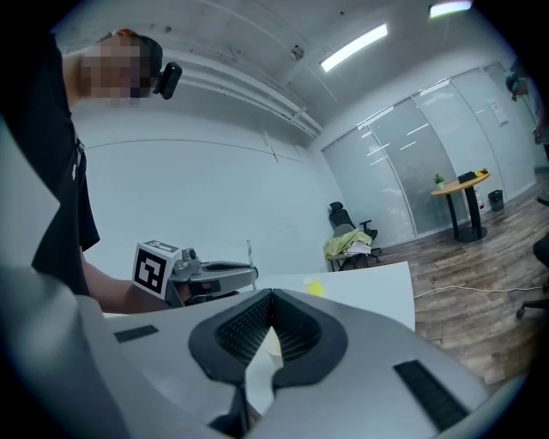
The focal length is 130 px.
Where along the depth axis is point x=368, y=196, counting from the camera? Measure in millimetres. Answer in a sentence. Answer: From the lens, point x=368, y=196 is about 2010 millimetres away.
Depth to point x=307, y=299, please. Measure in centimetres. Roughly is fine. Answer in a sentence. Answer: From the lens, point x=307, y=299 is about 9 centimetres away.
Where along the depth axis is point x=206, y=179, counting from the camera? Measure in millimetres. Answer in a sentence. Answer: Point x=206, y=179 appears at a camera distance of 965 millimetres.
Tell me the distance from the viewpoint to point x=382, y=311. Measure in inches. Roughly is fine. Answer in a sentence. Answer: From the lens, point x=382, y=311 is about 9 inches away.
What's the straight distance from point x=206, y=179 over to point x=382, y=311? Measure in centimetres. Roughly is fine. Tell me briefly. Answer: Straight-line distance, point x=206, y=179 to point x=382, y=311: 125 centimetres.
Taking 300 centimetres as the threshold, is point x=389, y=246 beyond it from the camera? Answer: nope
